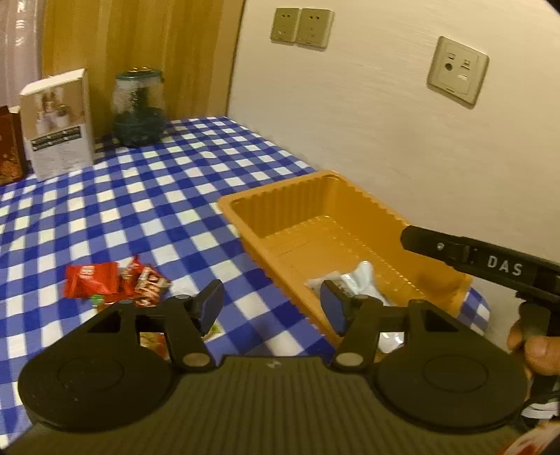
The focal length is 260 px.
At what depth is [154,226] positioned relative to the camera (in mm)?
339

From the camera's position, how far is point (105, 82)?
452mm

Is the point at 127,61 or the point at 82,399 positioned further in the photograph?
the point at 127,61

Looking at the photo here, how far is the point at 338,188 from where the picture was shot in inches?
15.86

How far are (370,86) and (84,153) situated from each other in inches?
21.61

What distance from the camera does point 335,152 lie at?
500 millimetres

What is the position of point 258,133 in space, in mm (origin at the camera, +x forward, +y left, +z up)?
(660, 36, 230)

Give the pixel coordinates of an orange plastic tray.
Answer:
(273, 207)

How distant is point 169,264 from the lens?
294mm

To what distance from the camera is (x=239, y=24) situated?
22.45 inches

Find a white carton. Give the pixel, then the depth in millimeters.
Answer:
[57, 123], 330 millimeters

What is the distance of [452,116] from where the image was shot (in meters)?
0.302

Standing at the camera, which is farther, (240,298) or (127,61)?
(127,61)

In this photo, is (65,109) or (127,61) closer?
(65,109)

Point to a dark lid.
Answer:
(140, 73)

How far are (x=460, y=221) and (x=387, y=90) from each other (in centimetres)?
24.7

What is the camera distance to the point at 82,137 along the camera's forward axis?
38.0 cm

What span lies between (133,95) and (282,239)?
41.2 cm

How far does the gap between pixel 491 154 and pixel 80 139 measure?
69.4 centimetres

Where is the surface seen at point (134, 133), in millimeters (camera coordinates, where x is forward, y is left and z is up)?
(478, 294, 187)
